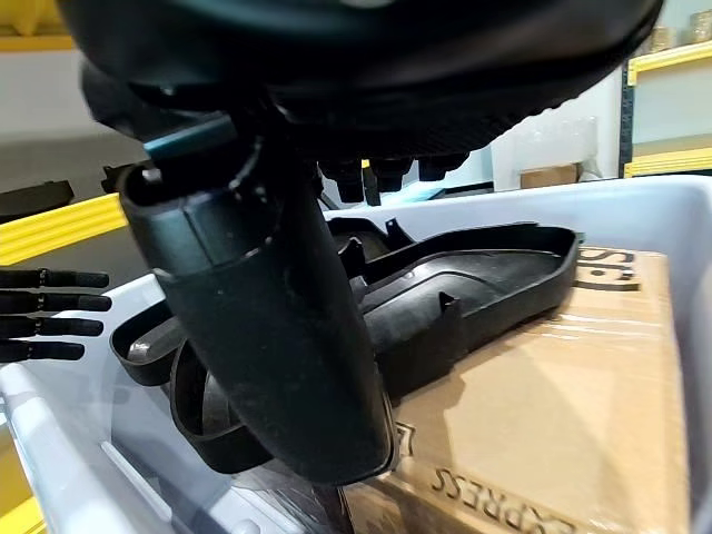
If I'm looking through this camera, how far away is the point at 209,349? Round it.
roughly 0.07 m

Can you estimate how far the point at 628,511 is from the point at 306,118? Round it.
roughly 0.14 m

How far off is the point at 628,511 from whoever took this picture? Round it.
roughly 0.10 m

